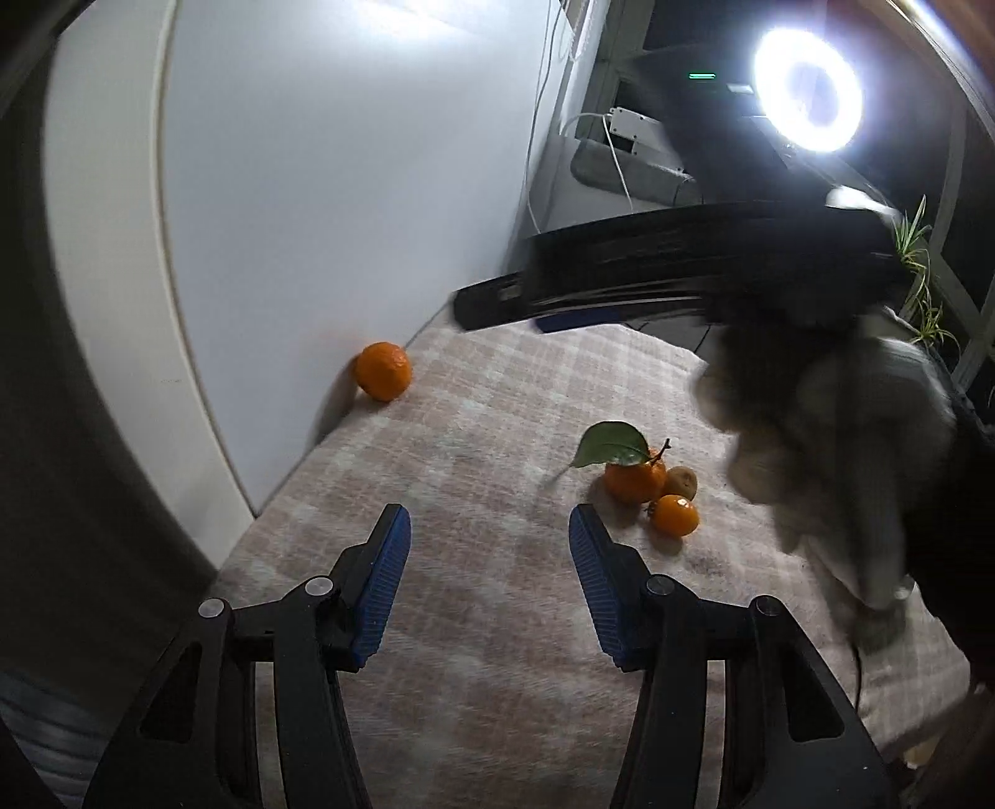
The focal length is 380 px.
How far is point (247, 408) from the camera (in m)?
0.152
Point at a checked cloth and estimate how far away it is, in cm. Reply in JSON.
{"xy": [498, 623], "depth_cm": 15.0}
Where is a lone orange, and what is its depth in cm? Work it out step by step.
Location: (383, 372)
Edge pixels: (363, 391), (405, 349)
Apparent span = sqrt((405 - 363)**2 + (391 - 349)**2) = 59 px
Physical span ~ 3.8 cm
Depth = focal length * physical span / apparent span = 380 * 3.8 / 59 = 24.5 cm
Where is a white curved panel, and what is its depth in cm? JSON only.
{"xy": [342, 218], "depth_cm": 16.8}
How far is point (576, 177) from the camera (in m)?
0.537
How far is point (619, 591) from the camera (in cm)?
7.5
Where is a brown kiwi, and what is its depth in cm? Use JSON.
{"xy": [683, 481], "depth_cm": 21.4}
